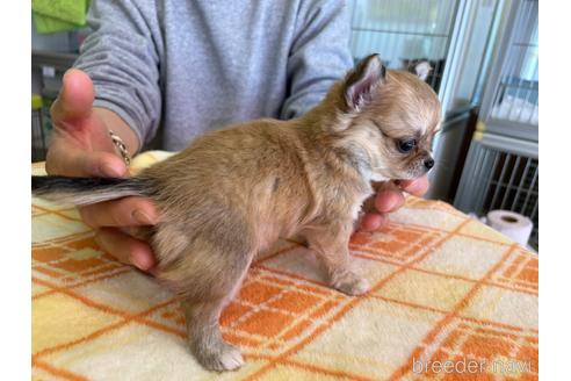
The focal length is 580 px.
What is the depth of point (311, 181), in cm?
73.8
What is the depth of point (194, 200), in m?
0.65
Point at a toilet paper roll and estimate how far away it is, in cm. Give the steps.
Location: (511, 224)
Edge pixels: (488, 214), (530, 234)
Apparent size = sqrt((530 - 488)**2 + (234 - 214)**2) = 47 px
Real size ~ 10.5 cm
Depth = focal length * real size / apparent size = 580 * 10.5 / 47 = 129.6 cm
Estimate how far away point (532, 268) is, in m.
0.82
